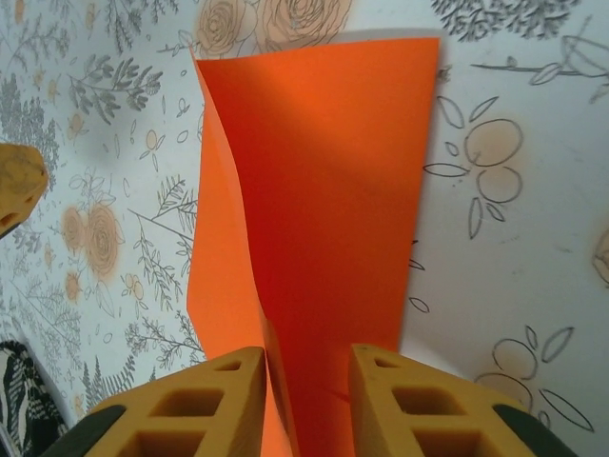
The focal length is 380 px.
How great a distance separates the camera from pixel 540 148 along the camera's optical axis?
0.084 meters

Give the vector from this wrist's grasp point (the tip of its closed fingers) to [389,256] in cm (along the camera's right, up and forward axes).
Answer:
(2.3, 2.6, 1.2)

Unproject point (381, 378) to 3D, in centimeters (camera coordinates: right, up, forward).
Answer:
(1.5, -3.0, 7.4)

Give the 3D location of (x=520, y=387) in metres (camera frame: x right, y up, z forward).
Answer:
(0.051, -0.038, 0.088)

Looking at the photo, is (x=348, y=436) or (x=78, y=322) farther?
(x=78, y=322)

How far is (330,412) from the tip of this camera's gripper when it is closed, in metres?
0.037

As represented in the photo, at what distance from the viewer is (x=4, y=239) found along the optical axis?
0.342 meters

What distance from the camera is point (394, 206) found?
10.4 centimetres

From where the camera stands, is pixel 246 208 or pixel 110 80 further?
pixel 110 80

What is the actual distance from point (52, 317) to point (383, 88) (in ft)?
0.947

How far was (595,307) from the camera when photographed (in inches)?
3.10

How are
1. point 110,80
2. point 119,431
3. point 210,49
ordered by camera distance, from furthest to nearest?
point 110,80
point 210,49
point 119,431

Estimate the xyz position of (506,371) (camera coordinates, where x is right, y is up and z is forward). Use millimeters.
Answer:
(49, -35, 90)

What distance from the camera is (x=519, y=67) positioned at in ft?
0.280

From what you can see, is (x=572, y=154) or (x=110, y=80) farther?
(x=110, y=80)

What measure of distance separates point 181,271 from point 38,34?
23.0cm

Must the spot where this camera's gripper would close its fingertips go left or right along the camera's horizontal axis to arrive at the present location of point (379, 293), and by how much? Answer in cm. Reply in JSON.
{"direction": "right", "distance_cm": 2.1}

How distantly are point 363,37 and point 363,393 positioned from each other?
0.096 metres

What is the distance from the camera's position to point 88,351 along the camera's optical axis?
0.238 meters

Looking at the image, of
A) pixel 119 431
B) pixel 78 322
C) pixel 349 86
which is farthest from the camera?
pixel 78 322

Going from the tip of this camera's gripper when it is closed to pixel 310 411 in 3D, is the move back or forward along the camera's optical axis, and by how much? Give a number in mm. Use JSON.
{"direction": "forward", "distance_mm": 27}

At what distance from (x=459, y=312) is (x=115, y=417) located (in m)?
0.079

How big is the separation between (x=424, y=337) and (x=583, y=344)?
0.035m

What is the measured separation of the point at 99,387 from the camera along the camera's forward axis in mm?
230

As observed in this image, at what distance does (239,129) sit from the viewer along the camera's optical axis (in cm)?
12.8

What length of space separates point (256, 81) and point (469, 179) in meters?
0.075

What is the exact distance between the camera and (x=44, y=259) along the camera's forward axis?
0.281 metres
